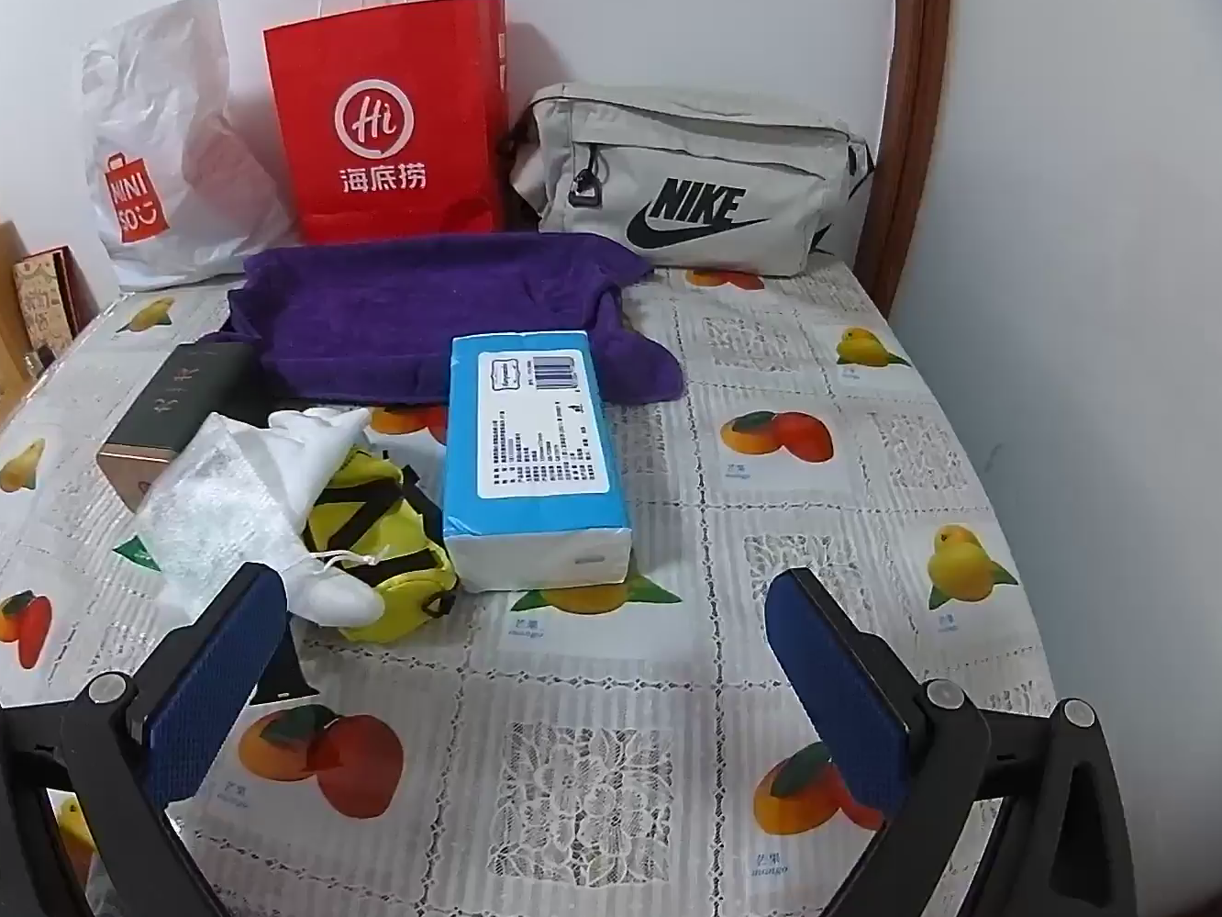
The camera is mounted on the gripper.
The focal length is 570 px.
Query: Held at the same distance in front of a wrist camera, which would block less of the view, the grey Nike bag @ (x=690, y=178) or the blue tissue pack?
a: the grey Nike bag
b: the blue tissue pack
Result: b
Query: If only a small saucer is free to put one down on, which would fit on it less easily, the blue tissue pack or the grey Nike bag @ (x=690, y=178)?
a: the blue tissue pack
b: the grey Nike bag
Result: b
